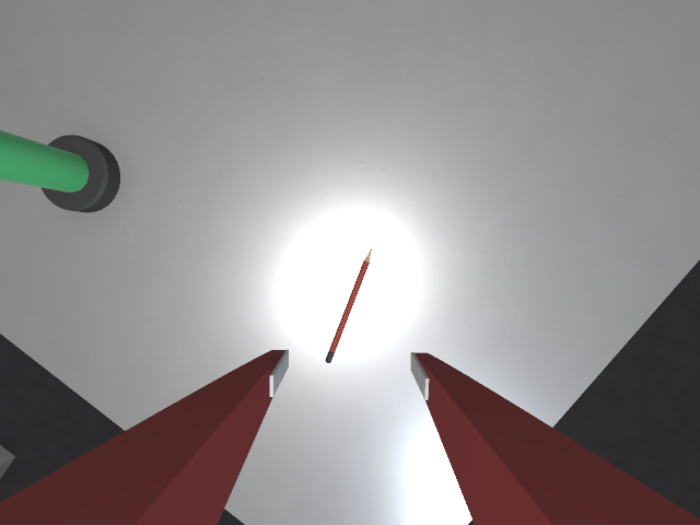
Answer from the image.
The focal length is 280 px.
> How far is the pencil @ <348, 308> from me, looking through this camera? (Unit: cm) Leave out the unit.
33.6
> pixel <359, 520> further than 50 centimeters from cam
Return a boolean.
false
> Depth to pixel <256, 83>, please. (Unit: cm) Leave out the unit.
33.5
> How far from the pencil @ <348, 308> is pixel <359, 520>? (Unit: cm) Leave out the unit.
27.2
